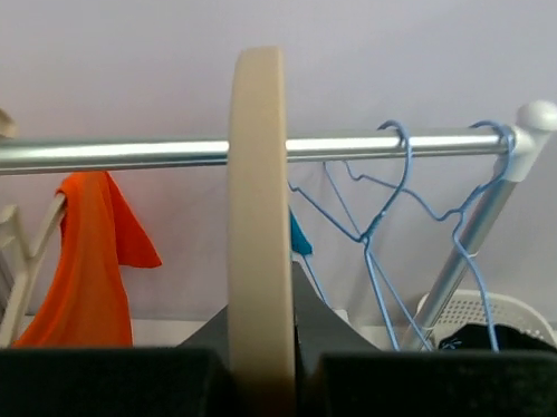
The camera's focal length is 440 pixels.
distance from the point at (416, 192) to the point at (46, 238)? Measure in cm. 47.4 cm.
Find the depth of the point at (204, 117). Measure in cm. 52.0 cm.
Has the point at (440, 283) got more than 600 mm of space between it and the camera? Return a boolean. False
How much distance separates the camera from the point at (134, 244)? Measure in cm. 59.8 cm.
